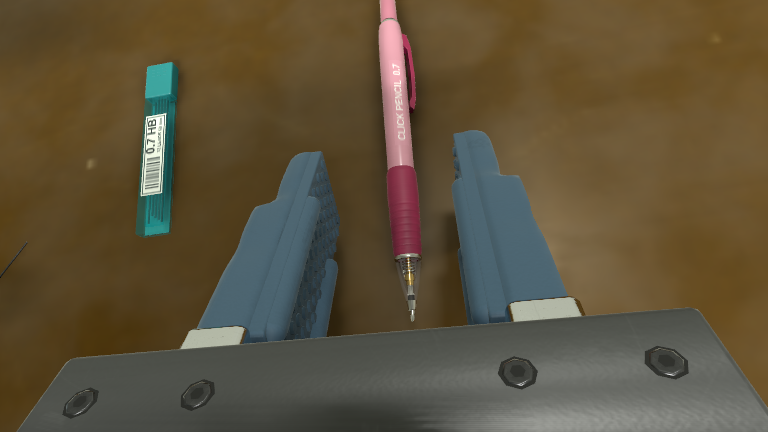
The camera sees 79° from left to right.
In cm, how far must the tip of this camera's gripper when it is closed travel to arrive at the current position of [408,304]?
4.7

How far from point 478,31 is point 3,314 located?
0.240 m

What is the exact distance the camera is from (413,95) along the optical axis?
7.80 inches

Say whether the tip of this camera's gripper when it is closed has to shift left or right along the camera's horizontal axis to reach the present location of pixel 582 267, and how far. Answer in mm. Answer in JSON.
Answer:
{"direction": "right", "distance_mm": 70}

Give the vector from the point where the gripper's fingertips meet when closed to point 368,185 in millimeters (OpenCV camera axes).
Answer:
(-9, -1, 41)

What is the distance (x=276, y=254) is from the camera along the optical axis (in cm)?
10.6

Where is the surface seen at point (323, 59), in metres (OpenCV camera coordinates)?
(-0.028, -0.072, 0.216)

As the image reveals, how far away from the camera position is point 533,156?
18.7cm

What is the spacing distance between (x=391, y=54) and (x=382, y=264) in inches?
3.51

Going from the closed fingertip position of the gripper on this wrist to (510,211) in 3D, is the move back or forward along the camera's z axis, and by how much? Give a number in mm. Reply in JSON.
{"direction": "back", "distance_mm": 49}

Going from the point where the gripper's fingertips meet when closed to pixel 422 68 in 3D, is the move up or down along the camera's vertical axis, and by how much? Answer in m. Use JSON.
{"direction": "up", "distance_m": 0.053}

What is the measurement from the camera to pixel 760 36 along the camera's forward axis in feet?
0.619

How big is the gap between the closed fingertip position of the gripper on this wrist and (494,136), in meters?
0.061

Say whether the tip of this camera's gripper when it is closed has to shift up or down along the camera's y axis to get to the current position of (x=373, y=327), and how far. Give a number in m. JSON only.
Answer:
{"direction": "down", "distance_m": 0.054}

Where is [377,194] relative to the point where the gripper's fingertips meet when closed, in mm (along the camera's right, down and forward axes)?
(-6, 3, 39)

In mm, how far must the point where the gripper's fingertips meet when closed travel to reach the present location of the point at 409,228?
27

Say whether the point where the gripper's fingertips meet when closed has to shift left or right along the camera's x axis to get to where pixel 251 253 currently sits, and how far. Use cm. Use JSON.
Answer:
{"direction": "left", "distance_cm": 3.3}

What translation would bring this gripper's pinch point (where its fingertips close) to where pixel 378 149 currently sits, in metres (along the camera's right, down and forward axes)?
(-0.005, -0.016, 0.045)

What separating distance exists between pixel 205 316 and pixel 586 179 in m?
0.148

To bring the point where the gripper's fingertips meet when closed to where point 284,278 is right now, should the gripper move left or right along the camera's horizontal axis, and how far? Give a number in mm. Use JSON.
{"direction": "left", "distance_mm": 24}
